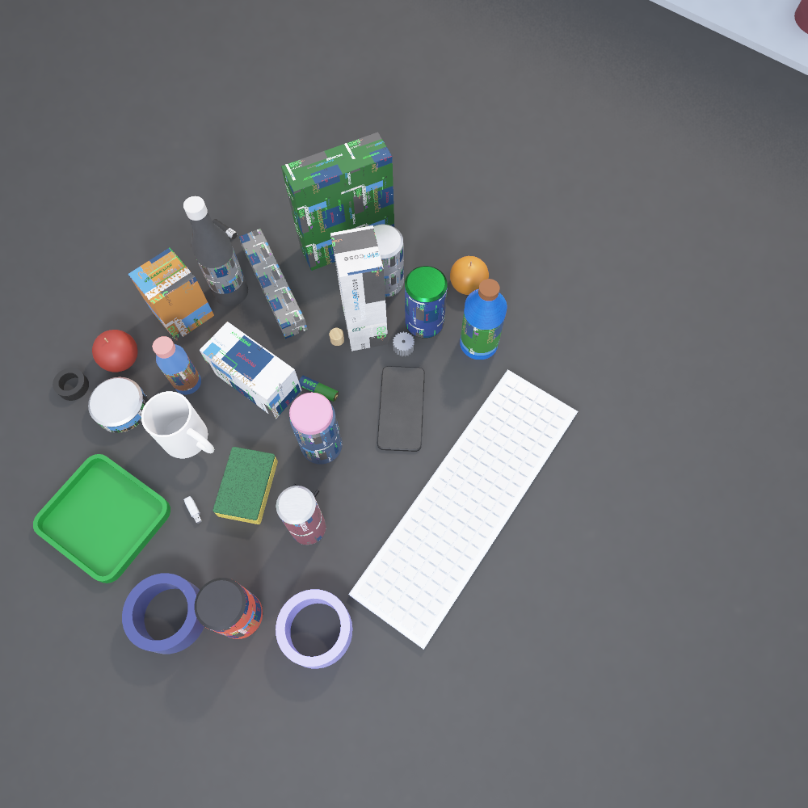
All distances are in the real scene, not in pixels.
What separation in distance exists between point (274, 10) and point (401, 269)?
2.456 feet

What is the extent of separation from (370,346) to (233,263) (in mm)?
256

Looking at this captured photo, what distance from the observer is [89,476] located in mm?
1103

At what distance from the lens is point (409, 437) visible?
1118 mm

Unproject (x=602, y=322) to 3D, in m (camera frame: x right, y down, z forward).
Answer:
(0.335, -0.137, 1.206)

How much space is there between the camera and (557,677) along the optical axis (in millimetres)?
985

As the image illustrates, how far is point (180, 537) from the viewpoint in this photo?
1.067m

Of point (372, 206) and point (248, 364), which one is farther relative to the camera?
point (372, 206)

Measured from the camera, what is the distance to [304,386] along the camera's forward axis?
1.150 m

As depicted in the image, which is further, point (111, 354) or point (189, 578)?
point (111, 354)

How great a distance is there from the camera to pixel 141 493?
1.091m

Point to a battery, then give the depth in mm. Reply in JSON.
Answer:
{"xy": [318, 388], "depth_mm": 1142}

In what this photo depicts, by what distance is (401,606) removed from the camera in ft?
3.308

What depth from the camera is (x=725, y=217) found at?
129.0 centimetres

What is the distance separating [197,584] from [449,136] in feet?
3.046

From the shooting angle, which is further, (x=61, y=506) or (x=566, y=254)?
(x=566, y=254)

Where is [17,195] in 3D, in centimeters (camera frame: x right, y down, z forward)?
(-71.7, -38.7, 132.3)

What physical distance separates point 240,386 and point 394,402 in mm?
244
